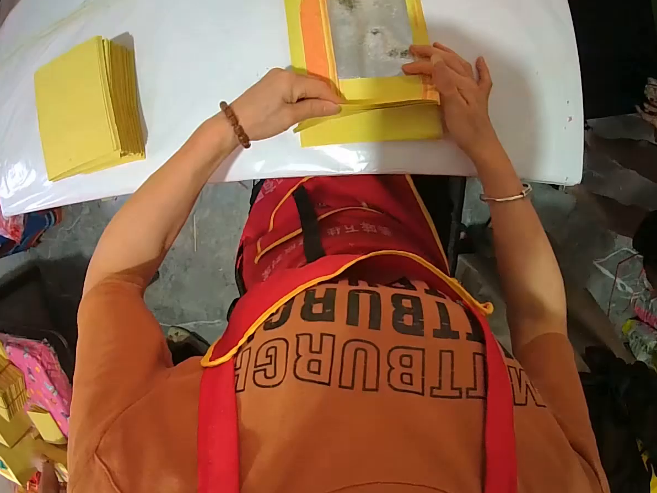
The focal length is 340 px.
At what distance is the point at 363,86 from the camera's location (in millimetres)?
346

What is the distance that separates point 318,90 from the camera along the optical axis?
311mm

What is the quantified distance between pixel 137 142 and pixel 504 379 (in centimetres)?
46.5

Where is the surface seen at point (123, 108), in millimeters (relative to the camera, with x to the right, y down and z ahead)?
(-251, -180, 344)

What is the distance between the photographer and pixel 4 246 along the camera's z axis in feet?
4.053

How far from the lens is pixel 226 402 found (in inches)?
6.85

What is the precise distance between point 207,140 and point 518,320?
0.356m

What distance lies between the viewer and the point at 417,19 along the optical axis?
1.046 ft

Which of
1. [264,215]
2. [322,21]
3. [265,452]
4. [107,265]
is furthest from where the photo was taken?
[264,215]

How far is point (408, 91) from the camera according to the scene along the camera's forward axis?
1.098 feet

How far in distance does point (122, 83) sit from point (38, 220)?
146.7 centimetres

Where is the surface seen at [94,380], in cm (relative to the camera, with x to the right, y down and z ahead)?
(-15.2, 8.5, 16.9)

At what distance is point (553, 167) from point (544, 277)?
171 millimetres

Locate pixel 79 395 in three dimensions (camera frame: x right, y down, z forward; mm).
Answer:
(-159, 94, 159)

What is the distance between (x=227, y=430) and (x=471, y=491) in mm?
136

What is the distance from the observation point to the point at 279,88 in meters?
0.286

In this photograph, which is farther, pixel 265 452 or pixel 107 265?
pixel 107 265

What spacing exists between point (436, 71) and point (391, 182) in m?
0.209

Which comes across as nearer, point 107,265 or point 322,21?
point 107,265

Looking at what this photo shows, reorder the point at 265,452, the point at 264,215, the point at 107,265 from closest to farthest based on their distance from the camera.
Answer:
the point at 265,452
the point at 107,265
the point at 264,215

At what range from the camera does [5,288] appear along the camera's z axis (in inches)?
49.62

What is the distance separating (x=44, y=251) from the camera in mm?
1544

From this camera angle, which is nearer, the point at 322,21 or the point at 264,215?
the point at 322,21
